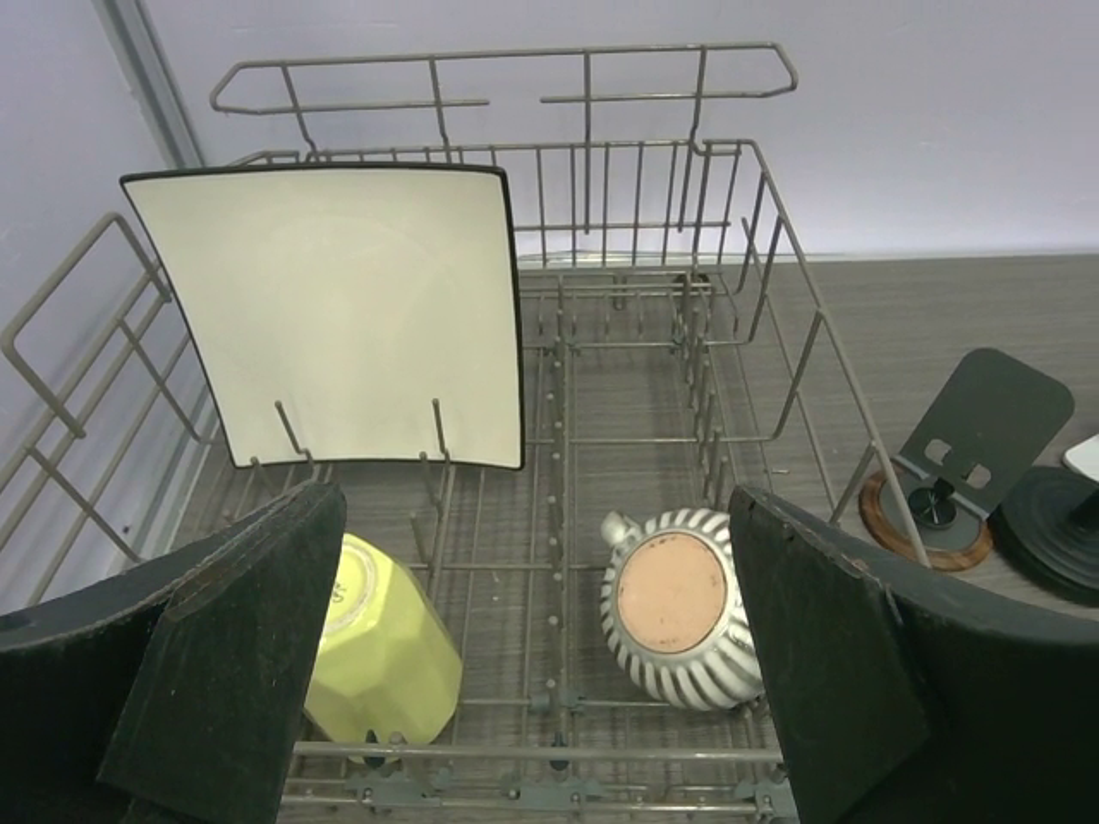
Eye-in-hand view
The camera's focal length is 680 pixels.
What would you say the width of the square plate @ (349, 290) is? 209 mm
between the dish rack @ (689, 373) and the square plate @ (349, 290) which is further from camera the dish rack
